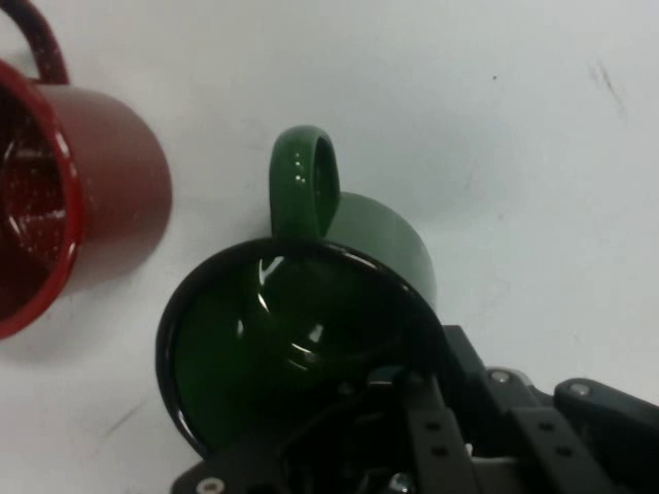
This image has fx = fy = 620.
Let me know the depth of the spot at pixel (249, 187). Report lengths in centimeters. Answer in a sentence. The camera is separated from the spot at pixel (249, 187) by 29.3 centimeters.
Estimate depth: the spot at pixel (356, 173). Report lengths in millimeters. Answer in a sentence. In camera coordinates, the spot at pixel (356, 173) has a depth of 285 millimeters.
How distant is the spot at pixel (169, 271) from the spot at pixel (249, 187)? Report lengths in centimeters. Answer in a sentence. The distance of the spot at pixel (249, 187) from the spot at pixel (169, 271) is about 5.8 centimeters.
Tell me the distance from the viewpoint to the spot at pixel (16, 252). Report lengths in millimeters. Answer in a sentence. Measured from the camera, the spot at pixel (16, 252) is 302 millimeters away.
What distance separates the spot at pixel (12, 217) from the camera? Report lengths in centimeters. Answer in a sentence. Relative to the camera, the spot at pixel (12, 217) sits at a depth of 30.5 centimeters.
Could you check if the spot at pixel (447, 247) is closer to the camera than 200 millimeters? no
